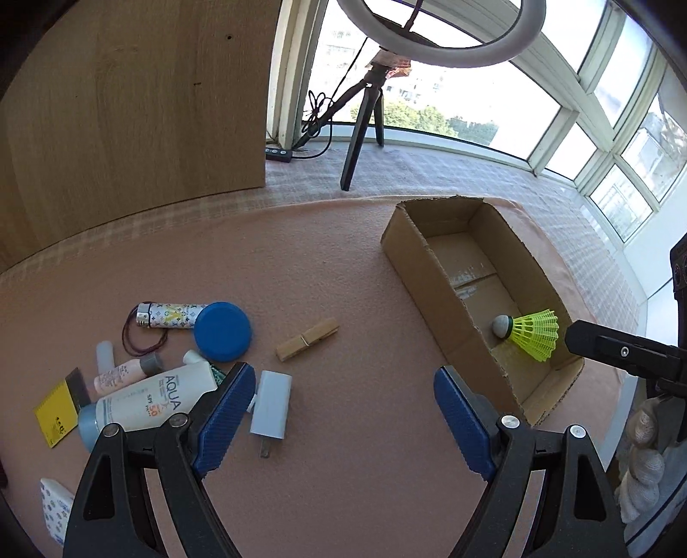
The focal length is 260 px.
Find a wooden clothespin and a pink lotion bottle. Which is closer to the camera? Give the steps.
Wooden clothespin: pixel (327, 326), depth ≈ 22.8 cm
Pink lotion bottle: pixel (129, 372), depth ≈ 15.5 cm
Depths: 15.5 < 22.8
Answer: pink lotion bottle
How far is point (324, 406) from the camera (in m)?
0.201
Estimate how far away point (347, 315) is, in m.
0.251
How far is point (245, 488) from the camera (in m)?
0.150
